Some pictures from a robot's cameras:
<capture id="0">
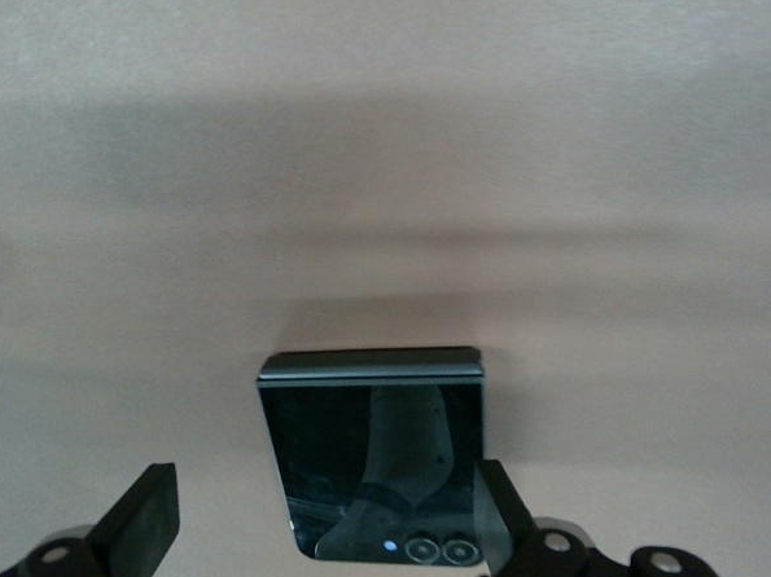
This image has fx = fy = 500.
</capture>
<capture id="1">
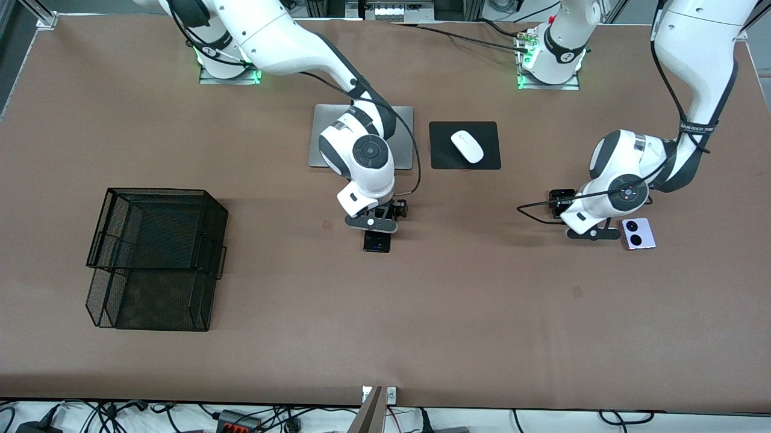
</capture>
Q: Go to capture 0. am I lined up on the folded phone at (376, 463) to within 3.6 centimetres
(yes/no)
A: Yes.
